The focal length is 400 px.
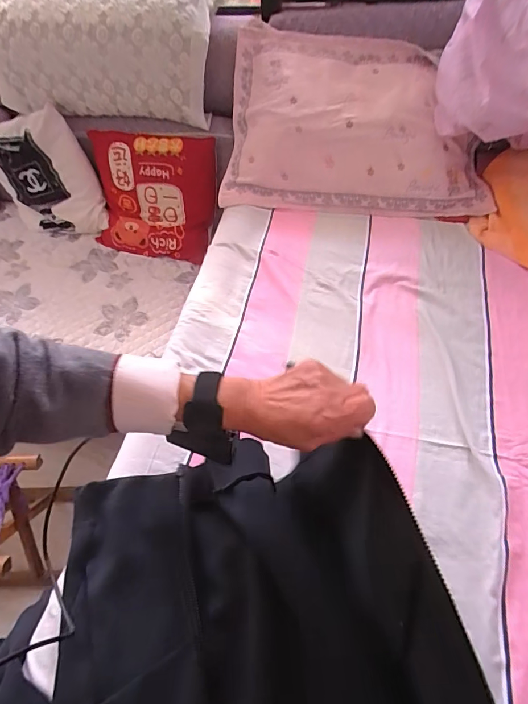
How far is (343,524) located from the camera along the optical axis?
1.643ft

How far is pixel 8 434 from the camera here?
0.335 m

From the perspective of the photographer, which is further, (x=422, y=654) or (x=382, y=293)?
(x=382, y=293)

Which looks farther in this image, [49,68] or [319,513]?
[49,68]

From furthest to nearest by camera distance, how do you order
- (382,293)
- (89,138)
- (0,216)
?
(0,216), (89,138), (382,293)

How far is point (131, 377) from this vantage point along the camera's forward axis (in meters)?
0.347

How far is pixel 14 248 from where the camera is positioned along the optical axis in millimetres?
1317

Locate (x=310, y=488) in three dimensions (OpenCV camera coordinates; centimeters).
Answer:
(5.9, 17.6, 51.5)

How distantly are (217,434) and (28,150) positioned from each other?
1.246m

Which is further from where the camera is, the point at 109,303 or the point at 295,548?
the point at 109,303

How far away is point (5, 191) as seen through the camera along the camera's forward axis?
136.3cm

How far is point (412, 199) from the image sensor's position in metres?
0.931

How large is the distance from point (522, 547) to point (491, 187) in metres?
0.754

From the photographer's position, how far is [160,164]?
109.5 centimetres

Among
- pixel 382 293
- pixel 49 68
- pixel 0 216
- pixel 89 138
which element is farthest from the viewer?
pixel 0 216

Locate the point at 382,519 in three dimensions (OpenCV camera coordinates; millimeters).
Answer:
(144, 204, 489)

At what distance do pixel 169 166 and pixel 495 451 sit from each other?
101.7 cm

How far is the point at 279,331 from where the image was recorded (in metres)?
0.806

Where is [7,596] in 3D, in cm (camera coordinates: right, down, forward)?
(-69.1, 65.8, 108.2)

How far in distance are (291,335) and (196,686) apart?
0.554 m

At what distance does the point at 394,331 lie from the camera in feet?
2.542

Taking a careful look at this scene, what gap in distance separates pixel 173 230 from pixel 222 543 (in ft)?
2.954

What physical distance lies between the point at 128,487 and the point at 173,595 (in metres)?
0.168
